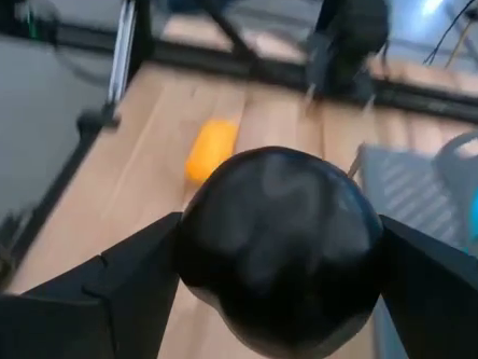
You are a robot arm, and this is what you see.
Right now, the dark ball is 1.2 inches from the gripper tips.
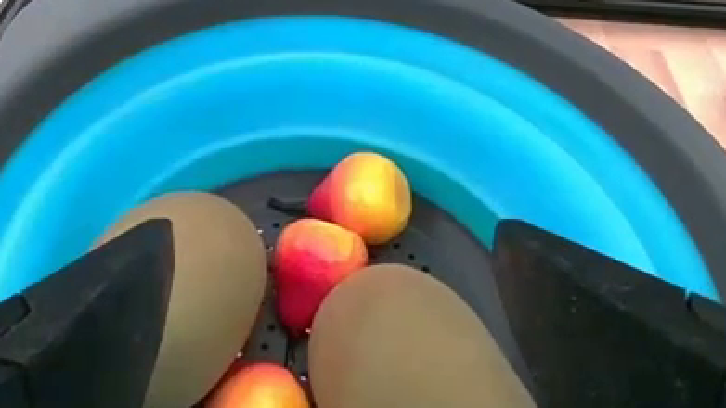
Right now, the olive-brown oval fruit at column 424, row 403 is 2.1 inches from the gripper tips.
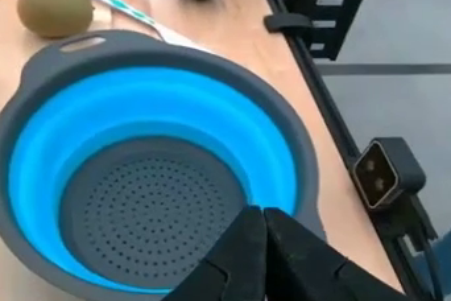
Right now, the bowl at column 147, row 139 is 10.2 inches from the gripper tips.
